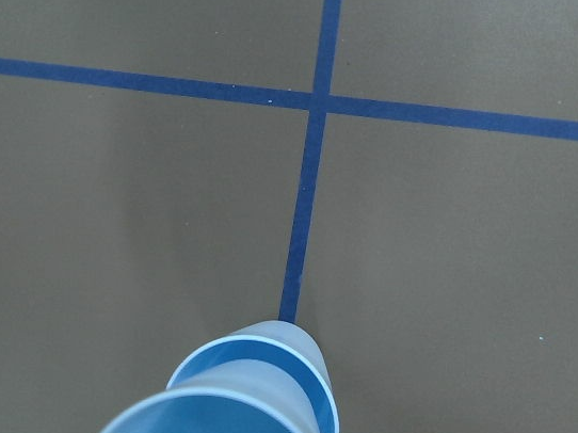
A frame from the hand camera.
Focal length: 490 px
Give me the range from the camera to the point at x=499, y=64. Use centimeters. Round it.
27 cm.
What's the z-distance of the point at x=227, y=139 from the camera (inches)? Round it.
11 in.
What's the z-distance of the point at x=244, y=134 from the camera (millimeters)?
290 mm.
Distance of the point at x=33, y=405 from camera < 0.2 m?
No.
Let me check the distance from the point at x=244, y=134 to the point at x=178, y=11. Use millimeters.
85 mm.
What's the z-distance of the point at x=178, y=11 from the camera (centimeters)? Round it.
30 cm.
